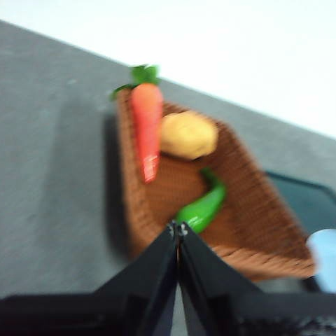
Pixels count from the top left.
Input: Tell me how far into the scene the brown wicker basket at (256, 203) sits, measured from the camera. Tell me briefly.
Output: It's 38.3 centimetres away.
Input: So is the potato at (189, 135) further from the camera than 98 centimetres, would you say?
Output: no
Input: Let me know whether the carrot at (147, 127) is farther from the camera than 29 centimetres.
Output: yes
Input: Which is nearer to the camera, would you say: the pepper at (203, 206) or the spot at pixel (297, 82)? Tell me briefly.
Output: Should be the pepper at (203, 206).
Input: How far off is the spot at pixel (145, 22) from whoever took this picture? Tell me briefly.
Output: I'd estimate 67.9 centimetres.
Input: Depth-wise, which is further back, the spot at pixel (73, 65) or the spot at pixel (193, 84)? Tell me briefly.
Output: The spot at pixel (193, 84) is further away.
Input: How far does the spot at pixel (195, 67) lie from the point of view of this shot? Tell me briefly.
Output: Roughly 77.4 centimetres from the viewpoint.
